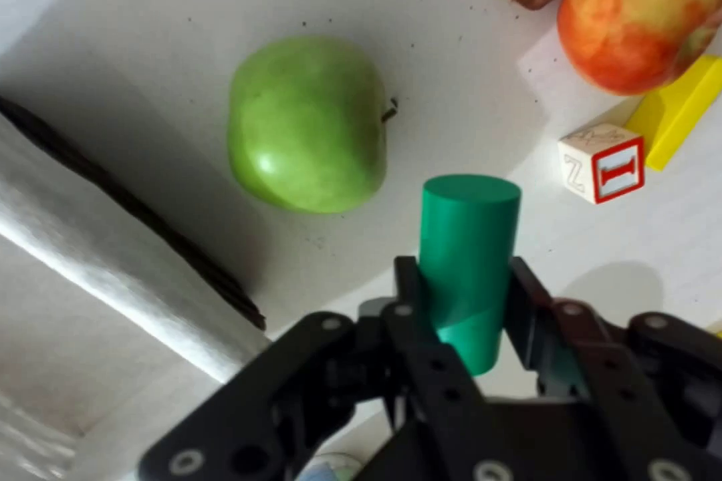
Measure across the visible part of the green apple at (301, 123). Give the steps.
True span ≈ 6.7 cm
Edges: (228, 119), (385, 128)
Span in the image = √((385 − 228)² + (128 − 119)²) = 157 px
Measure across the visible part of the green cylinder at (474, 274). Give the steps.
True span ≈ 2.8 cm
Edges: (419, 268), (508, 279)
Span in the image = √((508 − 419)² + (279 − 268)²) = 90 px
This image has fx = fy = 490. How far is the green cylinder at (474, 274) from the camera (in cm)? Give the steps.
Depth = focal length × true span ÷ span in the image = 490 × 2.8 ÷ 90 = 15.2 cm
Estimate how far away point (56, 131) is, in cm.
21.7
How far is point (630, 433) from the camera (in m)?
0.08
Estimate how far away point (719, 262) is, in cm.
33.8
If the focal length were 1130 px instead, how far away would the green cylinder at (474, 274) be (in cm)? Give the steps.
Depth = focal length × true span ÷ span in the image = 1130 × 2.8 ÷ 90 = 35.2 cm
